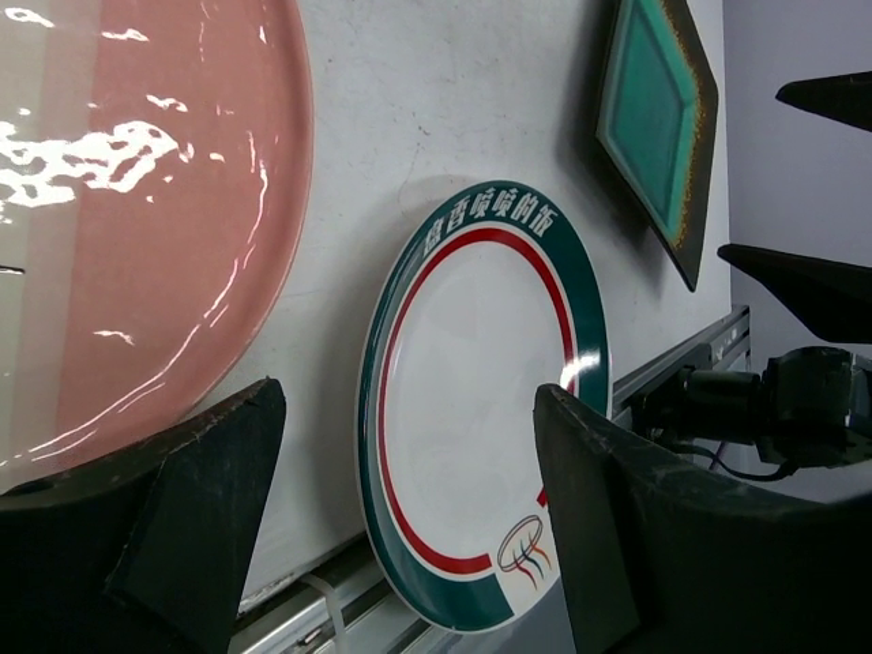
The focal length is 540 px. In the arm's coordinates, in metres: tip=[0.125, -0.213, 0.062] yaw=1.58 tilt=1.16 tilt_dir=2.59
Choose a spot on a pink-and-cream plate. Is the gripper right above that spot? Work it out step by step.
Pink-and-cream plate: pixel (138, 232)
Spot straight below the gripper: (294, 381)
Offset right in the picture ~ -0.053 m
Offset up in the picture ~ 0.042 m
Picture right, in the arm's axes = (cos(yaw), sin(yaw)) = (cos(1.58), sin(1.58)) = (-0.009, 1.000)
Picture up, in the arm's axes = (-sin(yaw), cos(yaw)) = (-1.000, -0.009)
Move = offset right * picture right + offset up * picture up = -0.053 * (-0.009, 1.000) + 0.042 * (-1.000, -0.009) = (-0.042, -0.053) m
Target = tip + move = (0.125, -0.213) + (-0.042, -0.053) = (0.083, -0.266) m
Distance to move = sqrt((-0.042)**2 + (-0.053)**2) = 0.068 m
Lined up (within 0.02 m)? 0.068 >= 0.02, so no
